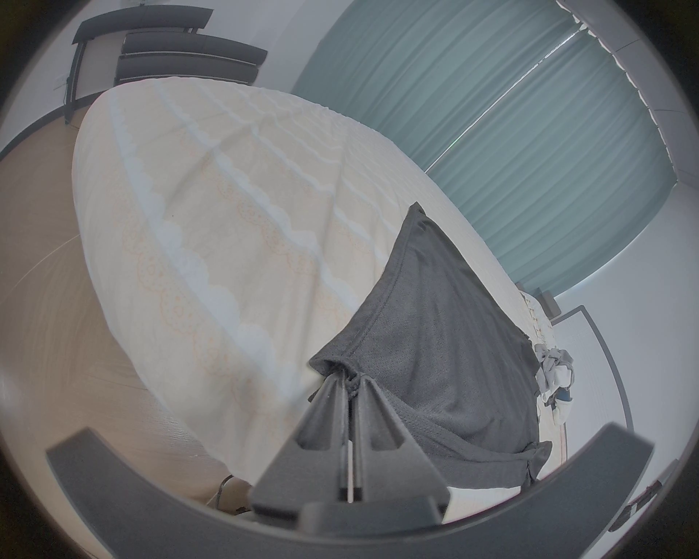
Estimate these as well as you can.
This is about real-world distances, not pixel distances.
Going straight from the point at (x=391, y=129) to the point at (x=463, y=223) covers 1.123 m.
The point at (x=476, y=390) lies at roughly 0.165 m from the camera.
The depth of the point at (x=347, y=188) is 0.242 m.
As far as I can tell, the point at (x=303, y=332) is 0.109 m from the camera.
A string stretched from the point at (x=431, y=419) to the point at (x=347, y=188) would measure 0.269 m.
The estimated depth of the point at (x=281, y=280) from the camera is 0.117 m.
